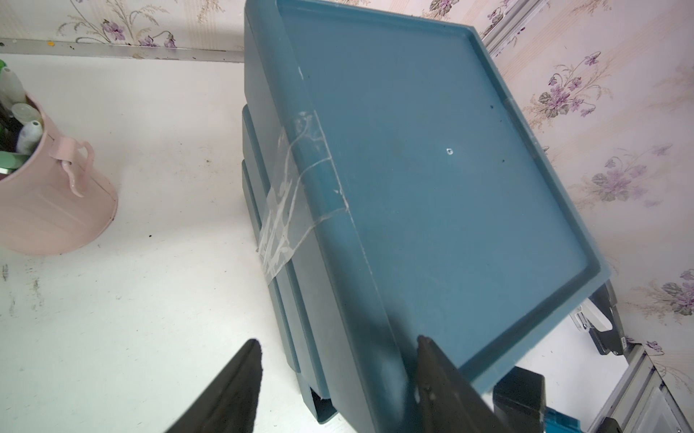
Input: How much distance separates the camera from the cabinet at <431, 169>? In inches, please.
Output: 5
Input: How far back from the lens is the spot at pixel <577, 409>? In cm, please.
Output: 41
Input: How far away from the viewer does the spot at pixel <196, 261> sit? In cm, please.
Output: 28
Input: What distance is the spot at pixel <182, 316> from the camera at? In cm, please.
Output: 25
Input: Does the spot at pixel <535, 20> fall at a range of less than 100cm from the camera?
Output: Yes.
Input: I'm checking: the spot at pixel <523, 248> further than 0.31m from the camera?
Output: No.
